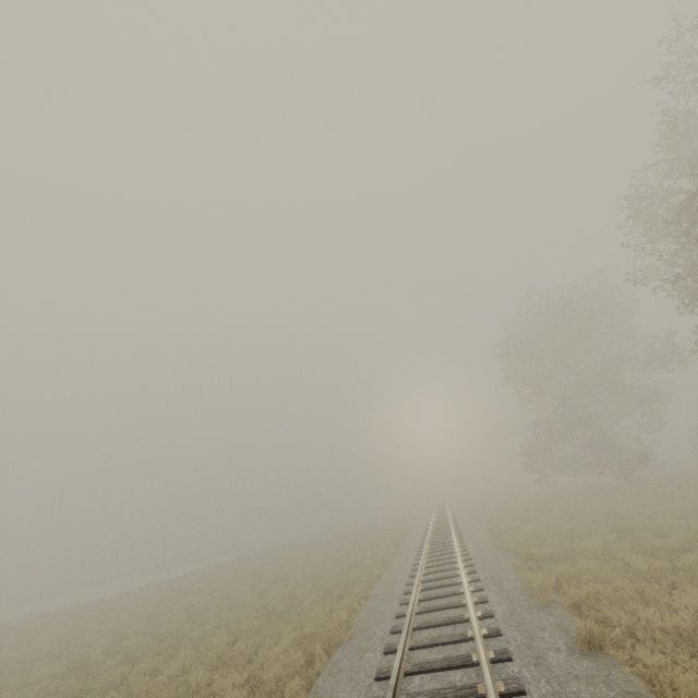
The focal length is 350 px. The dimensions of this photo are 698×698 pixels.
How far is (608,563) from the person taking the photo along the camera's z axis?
10594mm

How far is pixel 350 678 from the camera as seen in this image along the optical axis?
23.2ft

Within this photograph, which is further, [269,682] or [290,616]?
[290,616]

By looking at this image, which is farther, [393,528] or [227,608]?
[393,528]

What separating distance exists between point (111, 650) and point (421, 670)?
14104mm

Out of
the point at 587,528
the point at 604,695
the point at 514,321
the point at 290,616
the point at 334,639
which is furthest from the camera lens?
the point at 514,321

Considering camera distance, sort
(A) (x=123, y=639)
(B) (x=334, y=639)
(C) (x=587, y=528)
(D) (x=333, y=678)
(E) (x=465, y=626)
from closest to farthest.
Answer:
(D) (x=333, y=678) → (E) (x=465, y=626) → (B) (x=334, y=639) → (C) (x=587, y=528) → (A) (x=123, y=639)

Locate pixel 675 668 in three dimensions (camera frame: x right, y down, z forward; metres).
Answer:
(5.48, 5.36, 5.86)

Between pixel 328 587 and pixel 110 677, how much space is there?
7.89 meters

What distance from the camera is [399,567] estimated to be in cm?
1633

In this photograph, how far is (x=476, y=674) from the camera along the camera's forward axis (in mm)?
5926

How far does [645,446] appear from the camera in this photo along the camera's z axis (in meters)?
25.4

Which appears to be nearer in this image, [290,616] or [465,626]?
[465,626]

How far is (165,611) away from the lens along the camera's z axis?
1856cm

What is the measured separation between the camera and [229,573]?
94.2 feet

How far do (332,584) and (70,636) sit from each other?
1414 centimetres

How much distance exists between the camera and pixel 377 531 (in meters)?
34.8

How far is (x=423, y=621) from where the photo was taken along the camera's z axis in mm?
8617
